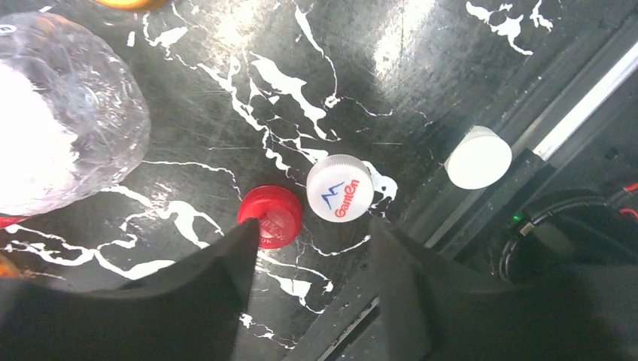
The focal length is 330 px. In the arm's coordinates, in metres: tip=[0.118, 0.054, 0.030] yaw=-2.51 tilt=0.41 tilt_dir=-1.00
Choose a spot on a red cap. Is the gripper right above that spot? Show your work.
Red cap: at (271, 204)
Where the gripper would land: (314, 214)
Error right in the picture ≈ -0.021 m
Error up in the picture ≈ 0.005 m
Picture right, in the arm's axes = (cos(yaw), sin(yaw)) = (cos(-2.51), sin(-2.51)) = (-0.807, -0.590)
Picture up, in the arm's axes = (-sin(yaw), cos(yaw)) = (0.590, -0.807)
Move = error right * picture right + error up * picture up = -0.021 * (-0.807, -0.590) + 0.005 * (0.590, -0.807) = (0.020, 0.008) m
Goal = tip + move = (0.118, 0.054) + (0.020, 0.008) = (0.138, 0.062) m
Length of the move = sqrt(0.020^2 + 0.008^2) = 0.022 m
Lined up (within 0.02 m)? 0.022 >= 0.02, so no
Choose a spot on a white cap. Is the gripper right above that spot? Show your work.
White cap: at (339, 186)
Where the gripper would land: (314, 214)
Error right in the picture ≈ 0.011 m
Error up in the picture ≈ 0.015 m
Picture right, in the arm's axes = (cos(yaw), sin(yaw)) = (cos(-2.51), sin(-2.51)) = (-0.807, -0.590)
Picture up, in the arm's axes = (-sin(yaw), cos(yaw)) = (0.590, -0.807)
Move = error right * picture right + error up * picture up = 0.011 * (-0.807, -0.590) + 0.015 * (0.590, -0.807) = (0.000, -0.019) m
Goal = tip + move = (0.118, 0.054) + (0.000, -0.019) = (0.118, 0.035) m
Length of the move = sqrt(0.000^2 + (-0.019)^2) = 0.019 m
Lined up (within 0.02 m)? 0.019 < 0.02, so yes
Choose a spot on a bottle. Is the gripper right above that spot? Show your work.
Bottle: at (74, 110)
Where the gripper would land: (314, 214)
Error right in the picture ≈ -0.072 m
Error up in the picture ≈ 0.060 m
Picture right, in the arm's axes = (cos(yaw), sin(yaw)) = (cos(-2.51), sin(-2.51)) = (-0.807, -0.590)
Picture up, in the arm's axes = (-sin(yaw), cos(yaw)) = (0.590, -0.807)
Move = error right * picture right + error up * picture up = -0.072 * (-0.807, -0.590) + 0.060 * (0.590, -0.807) = (0.094, -0.006) m
Goal = tip + move = (0.118, 0.054) + (0.094, -0.006) = (0.212, 0.048) m
Length of the move = sqrt(0.094^2 + (-0.006)^2) = 0.094 m
Lined up (within 0.02 m)? 0.094 >= 0.02, so no
